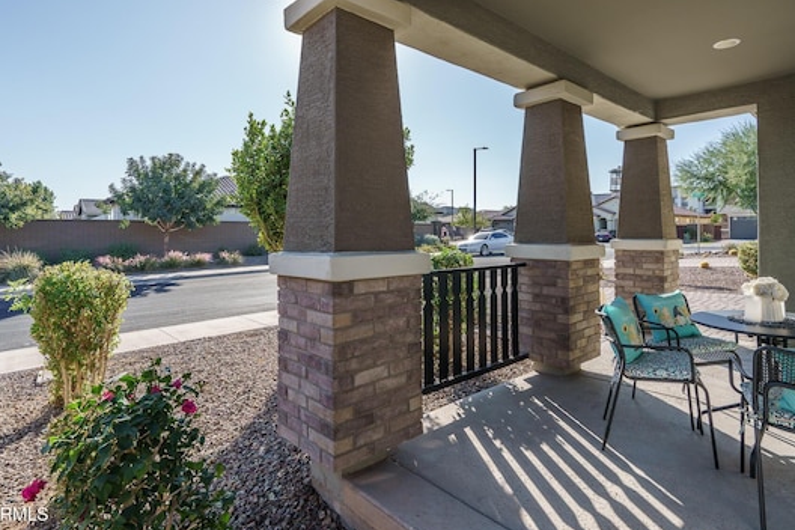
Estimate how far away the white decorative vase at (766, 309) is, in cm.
291.0
